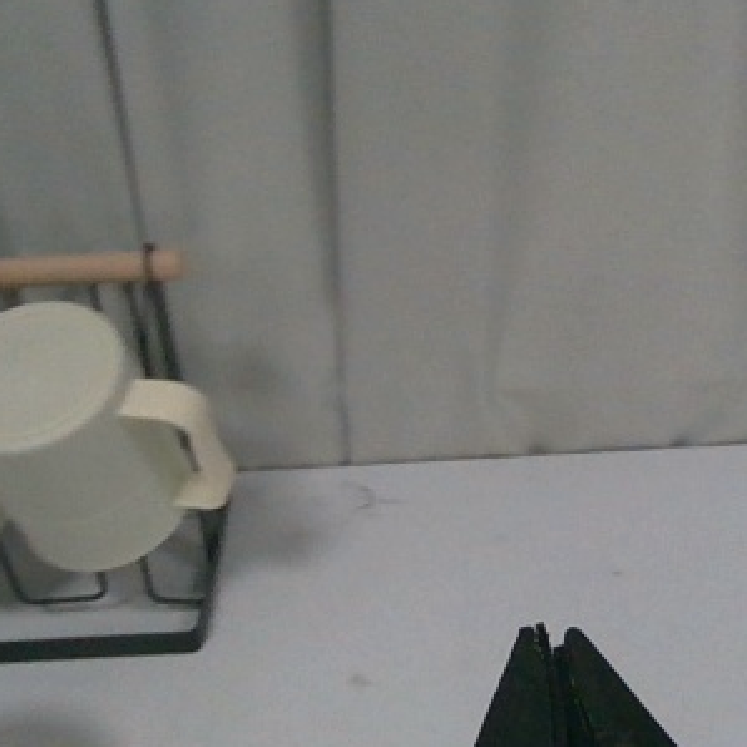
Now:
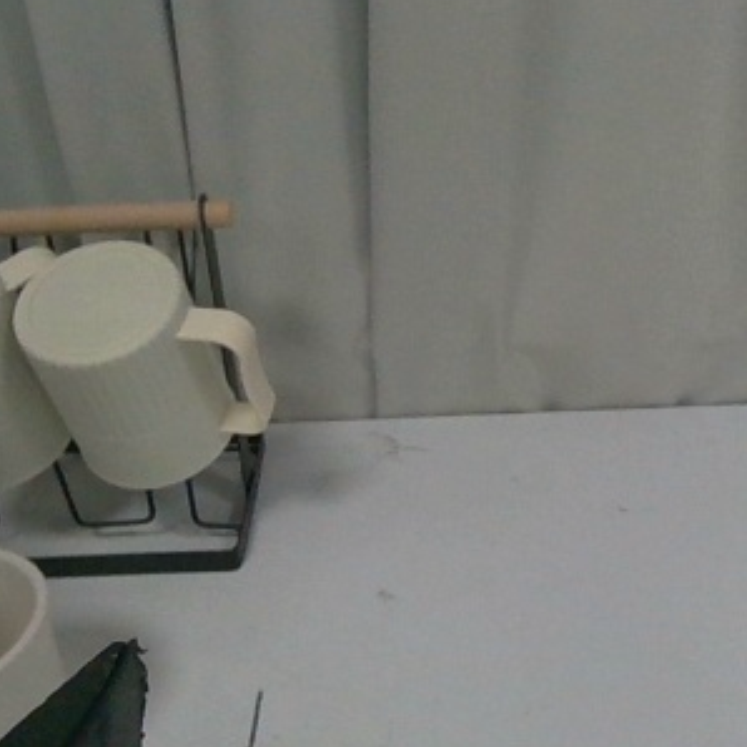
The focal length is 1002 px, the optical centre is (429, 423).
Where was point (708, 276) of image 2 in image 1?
[707, 314]
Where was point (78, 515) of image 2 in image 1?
[23, 592]
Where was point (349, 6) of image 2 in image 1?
[310, 29]
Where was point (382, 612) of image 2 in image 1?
[357, 701]
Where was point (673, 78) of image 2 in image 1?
[670, 105]
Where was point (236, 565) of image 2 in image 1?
[196, 646]
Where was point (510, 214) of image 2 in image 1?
[492, 252]
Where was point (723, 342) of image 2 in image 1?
[723, 381]
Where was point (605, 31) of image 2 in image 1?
[595, 54]
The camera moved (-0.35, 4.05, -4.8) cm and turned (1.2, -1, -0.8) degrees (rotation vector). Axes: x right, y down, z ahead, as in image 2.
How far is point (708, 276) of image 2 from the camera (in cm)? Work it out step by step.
Same point in image 1: (707, 314)
Lens distortion: small
With the camera's turn undone = (707, 314) rotated by (-1.2, 1, 0.8) degrees = (727, 339)
Disparity in y = 339 - 276 = 63 px
Pixels from centre = 339 - 423 = -84 px
Depth = (focal length * move down - pixels from centre * move ahead) / disparity = (1002 * 4.05 - (-84) * (-4.8)) / 63 = (4058.1 - 403.2) / 63 = 3654.9 / 63 = 58.0 cm
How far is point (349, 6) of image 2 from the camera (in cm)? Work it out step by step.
Same point in image 1: (310, 29)
Lens distortion: small
With the camera's turn undone = (310, 29) rotated by (-1.2, 1, 0.8) degrees = (334, 52)
Disparity in y = 52 - 6 = 46 px
Pixels from centre = 52 - 423 = -371 px
Depth = (focal length * move down - pixels from centre * move ahead) / disparity = (1002 * 4.05 - (-371) * (-4.8)) / 46 = (4058.1 - 1780.8) / 46 = 2277.3 / 46 = 49.5 cm
